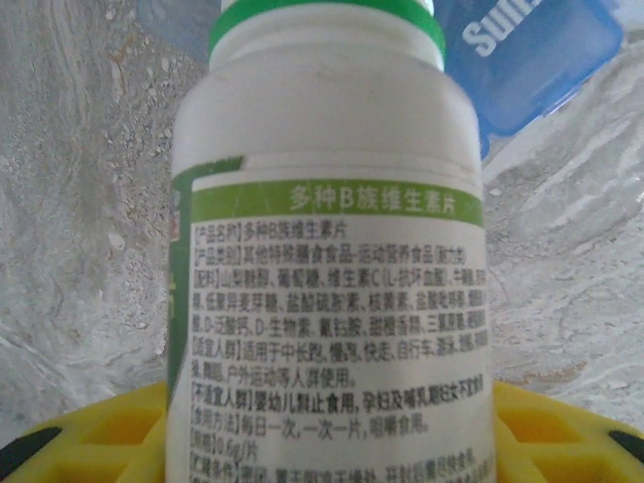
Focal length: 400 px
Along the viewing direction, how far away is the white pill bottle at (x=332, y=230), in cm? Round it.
~5 centimetres.
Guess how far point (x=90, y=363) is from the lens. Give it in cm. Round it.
~29 centimetres.
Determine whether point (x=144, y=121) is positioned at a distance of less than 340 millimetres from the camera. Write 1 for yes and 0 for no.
1
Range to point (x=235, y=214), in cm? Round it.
~5 centimetres.
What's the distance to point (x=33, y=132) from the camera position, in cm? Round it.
~17 centimetres.
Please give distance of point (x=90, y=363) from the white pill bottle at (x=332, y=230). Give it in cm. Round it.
~31 centimetres.
